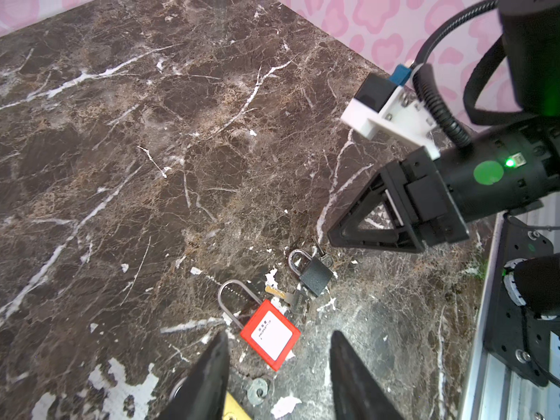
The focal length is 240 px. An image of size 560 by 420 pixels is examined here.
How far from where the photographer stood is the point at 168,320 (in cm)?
22.4

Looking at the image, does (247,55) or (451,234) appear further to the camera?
(247,55)

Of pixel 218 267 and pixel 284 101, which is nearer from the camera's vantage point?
pixel 218 267

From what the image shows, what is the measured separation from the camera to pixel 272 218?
0.288 metres

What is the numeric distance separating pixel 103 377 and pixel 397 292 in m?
0.304

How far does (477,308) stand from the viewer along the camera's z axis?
0.295m

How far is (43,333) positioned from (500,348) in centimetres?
46.4

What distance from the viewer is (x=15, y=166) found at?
0.252 m

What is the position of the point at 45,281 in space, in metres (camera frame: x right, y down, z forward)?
(-0.219, 0.062, 0.217)

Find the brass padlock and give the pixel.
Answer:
(235, 408)

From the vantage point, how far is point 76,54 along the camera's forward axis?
12.89 inches

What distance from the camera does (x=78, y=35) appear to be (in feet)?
1.123

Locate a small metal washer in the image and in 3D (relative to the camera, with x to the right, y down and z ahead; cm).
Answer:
(259, 390), at (-1.9, 15.5, 21.6)

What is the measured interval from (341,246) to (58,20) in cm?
50.4

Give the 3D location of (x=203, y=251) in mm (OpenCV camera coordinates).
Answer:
(-84, 42, 256)

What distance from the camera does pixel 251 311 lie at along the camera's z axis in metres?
0.242

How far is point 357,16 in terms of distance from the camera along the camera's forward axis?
1.607 ft

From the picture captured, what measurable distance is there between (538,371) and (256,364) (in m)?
0.317
